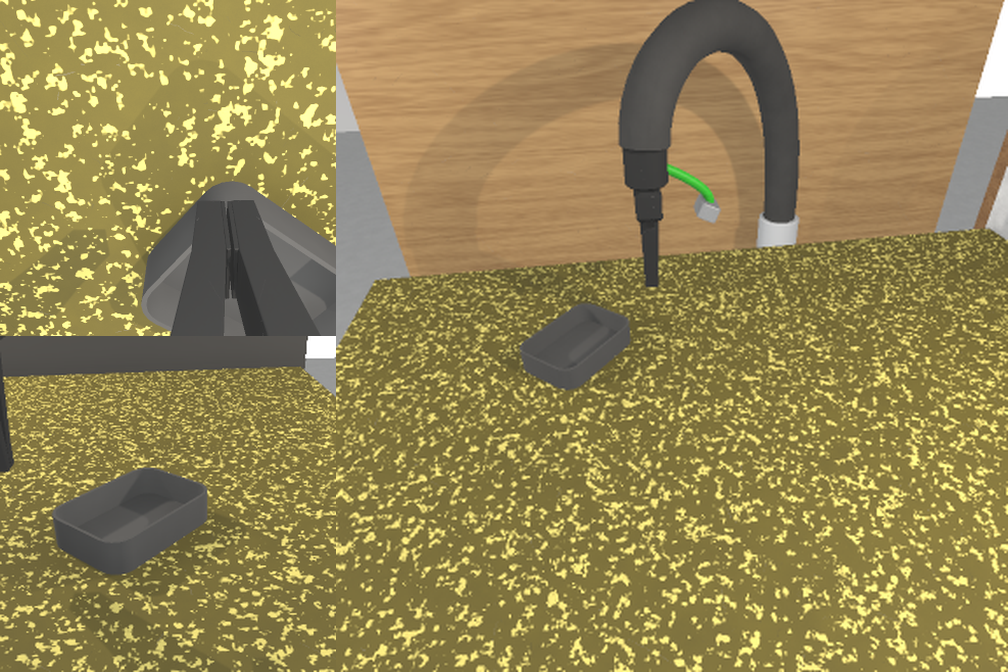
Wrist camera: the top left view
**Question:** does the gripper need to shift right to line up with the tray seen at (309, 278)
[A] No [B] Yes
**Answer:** B

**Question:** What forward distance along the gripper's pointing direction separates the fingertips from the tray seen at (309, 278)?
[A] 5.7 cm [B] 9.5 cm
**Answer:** B

